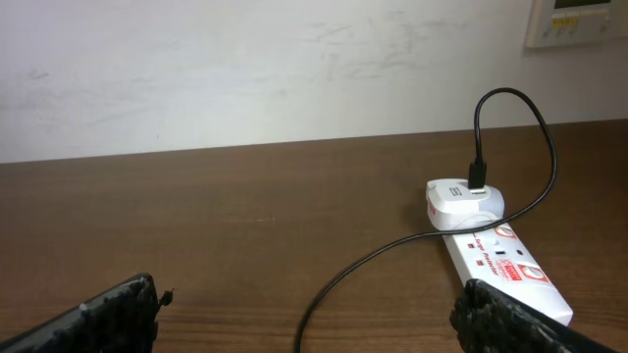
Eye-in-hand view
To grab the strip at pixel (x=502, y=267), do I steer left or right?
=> right
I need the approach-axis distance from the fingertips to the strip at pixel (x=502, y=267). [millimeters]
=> 146
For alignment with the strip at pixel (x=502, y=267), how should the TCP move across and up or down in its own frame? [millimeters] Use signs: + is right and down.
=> [165, 115]
